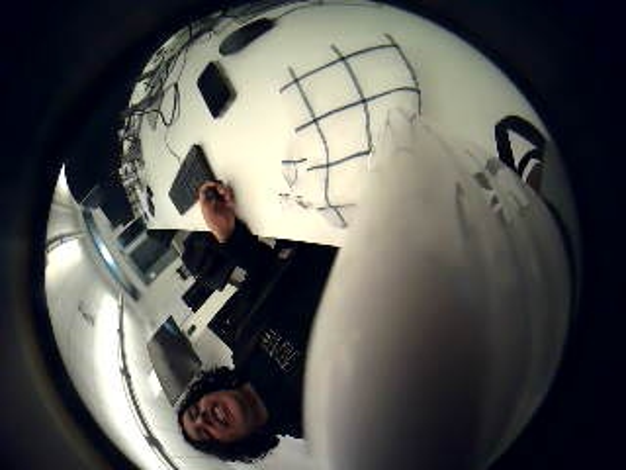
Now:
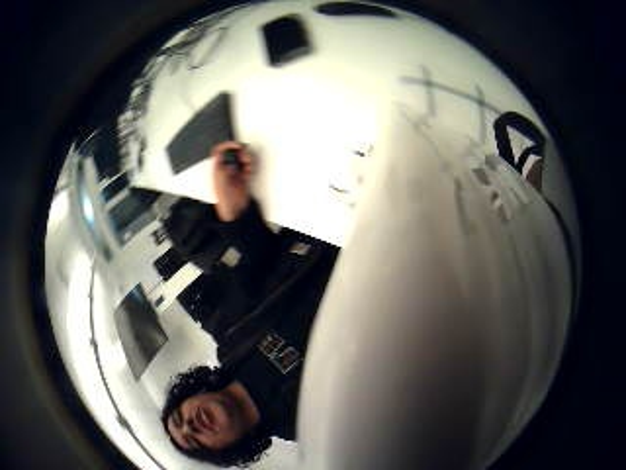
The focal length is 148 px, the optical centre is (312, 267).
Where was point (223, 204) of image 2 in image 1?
[216, 229]
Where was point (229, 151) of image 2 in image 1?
[209, 188]
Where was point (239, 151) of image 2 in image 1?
[216, 187]
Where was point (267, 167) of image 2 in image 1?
[239, 195]
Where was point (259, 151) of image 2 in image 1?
[231, 184]
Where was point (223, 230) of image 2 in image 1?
[225, 252]
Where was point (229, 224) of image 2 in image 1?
[225, 245]
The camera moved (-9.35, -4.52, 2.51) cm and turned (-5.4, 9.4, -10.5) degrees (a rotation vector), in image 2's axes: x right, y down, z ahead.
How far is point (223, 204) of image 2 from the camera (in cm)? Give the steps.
Match in image 1: (216, 229)
Lens distortion: too large to triangulate
Depth ≈ 23.2 cm
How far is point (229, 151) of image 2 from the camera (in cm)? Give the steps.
Match in image 1: (209, 188)
Lens distortion: too large to triangulate
Depth ≈ 17.4 cm
